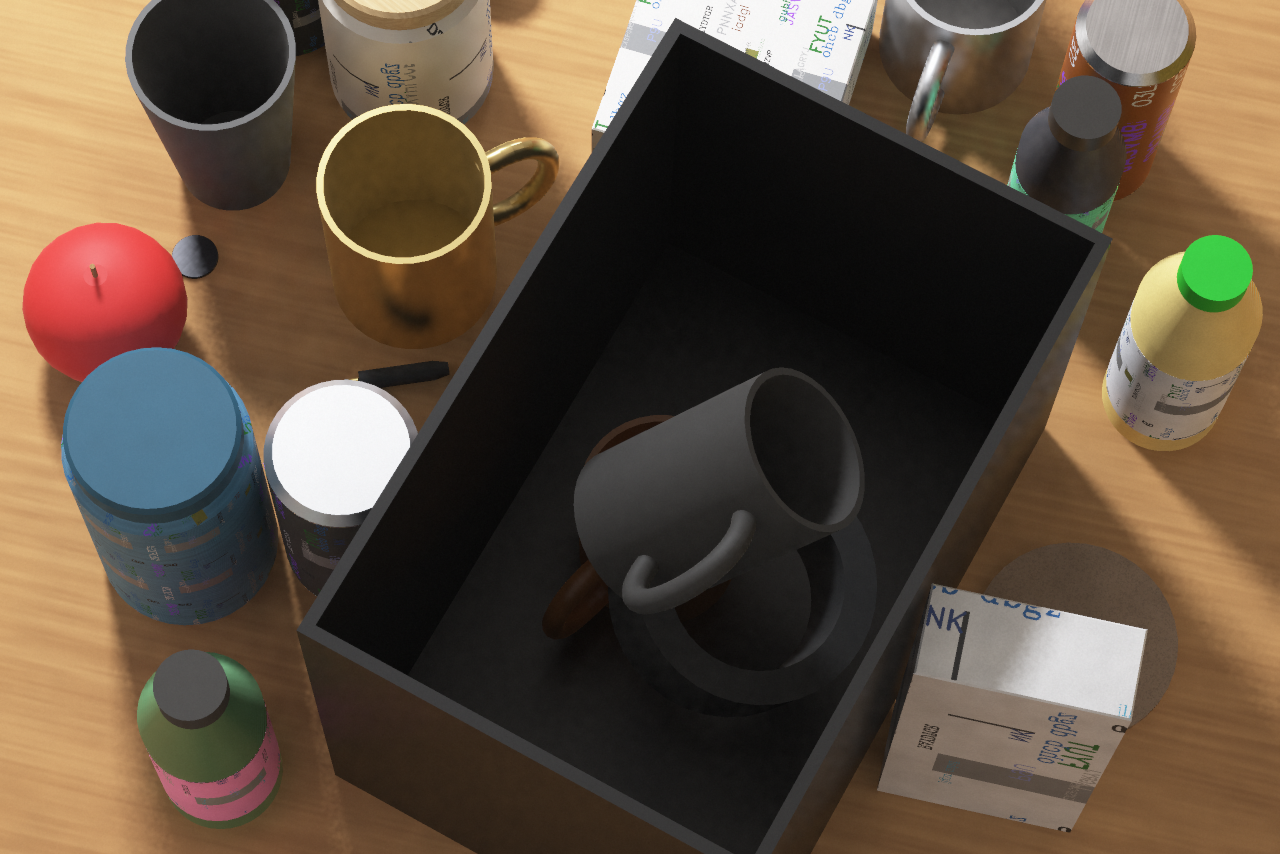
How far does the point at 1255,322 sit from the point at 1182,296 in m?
0.04

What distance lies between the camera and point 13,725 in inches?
60.87

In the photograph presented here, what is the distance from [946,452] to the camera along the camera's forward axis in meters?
1.59

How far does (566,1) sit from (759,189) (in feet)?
0.67

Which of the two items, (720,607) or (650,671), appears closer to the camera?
(650,671)

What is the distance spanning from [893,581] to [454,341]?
0.759 feet

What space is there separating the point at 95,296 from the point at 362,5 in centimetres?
17.5

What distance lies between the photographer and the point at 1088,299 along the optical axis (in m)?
1.44

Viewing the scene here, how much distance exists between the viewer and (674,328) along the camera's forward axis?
5.291 ft

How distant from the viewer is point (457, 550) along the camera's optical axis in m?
1.52

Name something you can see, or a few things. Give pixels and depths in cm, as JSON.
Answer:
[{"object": "bottle", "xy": [1183, 345], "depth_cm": 149.3}]

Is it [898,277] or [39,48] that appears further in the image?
[39,48]

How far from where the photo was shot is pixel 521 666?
5.104 ft

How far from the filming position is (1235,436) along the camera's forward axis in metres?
1.60

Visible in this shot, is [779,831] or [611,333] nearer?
[779,831]

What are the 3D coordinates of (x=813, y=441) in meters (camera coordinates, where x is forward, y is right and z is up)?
(1.392, 0.069, -0.006)

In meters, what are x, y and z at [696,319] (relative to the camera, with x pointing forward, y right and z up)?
(1.614, 0.026, 0.050)

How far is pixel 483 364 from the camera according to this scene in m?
1.39
